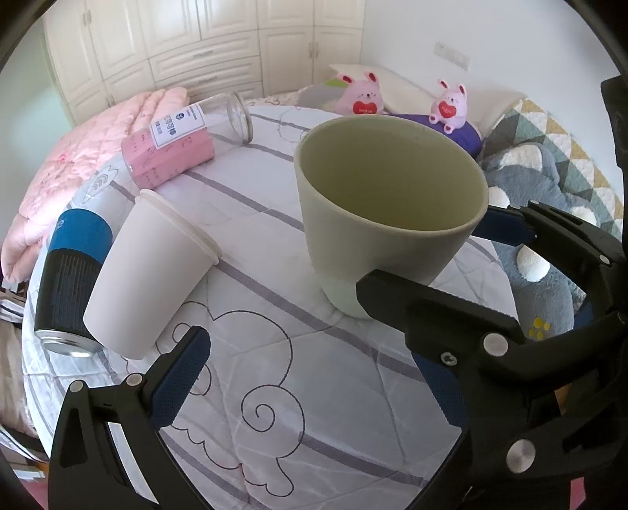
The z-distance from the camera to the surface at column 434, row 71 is 86.1cm.
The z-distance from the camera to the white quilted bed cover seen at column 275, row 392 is 12.5cm.
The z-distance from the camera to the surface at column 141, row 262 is 10.9cm.
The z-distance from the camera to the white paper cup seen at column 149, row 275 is 11.3cm.
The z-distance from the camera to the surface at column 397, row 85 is 100.6cm.
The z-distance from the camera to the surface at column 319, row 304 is 15.5cm.
